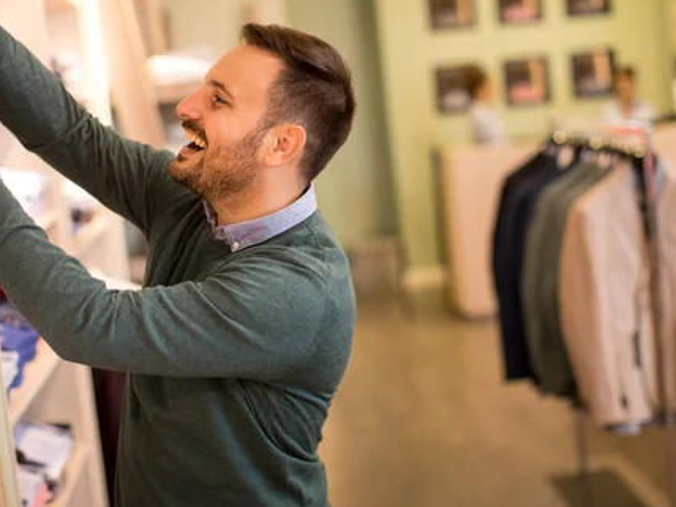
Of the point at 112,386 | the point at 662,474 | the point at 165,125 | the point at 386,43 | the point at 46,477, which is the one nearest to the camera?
the point at 46,477

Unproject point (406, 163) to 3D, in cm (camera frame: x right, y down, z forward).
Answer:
(54, -71, 842)

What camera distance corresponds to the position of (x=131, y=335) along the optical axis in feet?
4.71

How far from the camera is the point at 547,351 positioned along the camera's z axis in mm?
3591

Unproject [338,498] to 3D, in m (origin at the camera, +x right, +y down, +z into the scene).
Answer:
(0.00, 0.89, 3.92)

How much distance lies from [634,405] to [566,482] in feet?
2.68

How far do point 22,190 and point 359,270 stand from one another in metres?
6.17

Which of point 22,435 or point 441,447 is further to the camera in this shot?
point 441,447

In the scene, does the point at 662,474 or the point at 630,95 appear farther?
the point at 630,95

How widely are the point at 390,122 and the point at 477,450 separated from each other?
4.41 m

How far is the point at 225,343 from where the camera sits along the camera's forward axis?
1.50m

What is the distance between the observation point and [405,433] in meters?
4.68

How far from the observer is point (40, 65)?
5.63 ft

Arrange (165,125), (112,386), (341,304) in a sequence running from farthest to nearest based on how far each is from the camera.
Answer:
(165,125) > (112,386) > (341,304)

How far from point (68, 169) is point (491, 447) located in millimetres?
2932

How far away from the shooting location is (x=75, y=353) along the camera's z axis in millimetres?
1419

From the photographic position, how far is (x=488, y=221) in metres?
7.06

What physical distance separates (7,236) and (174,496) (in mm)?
518

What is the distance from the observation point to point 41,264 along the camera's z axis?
1390 mm

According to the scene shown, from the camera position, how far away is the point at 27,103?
169 centimetres

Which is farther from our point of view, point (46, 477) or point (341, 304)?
point (46, 477)

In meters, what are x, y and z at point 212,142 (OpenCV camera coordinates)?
(-0.19, -0.17, 1.65)

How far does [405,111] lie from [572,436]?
4.31 m
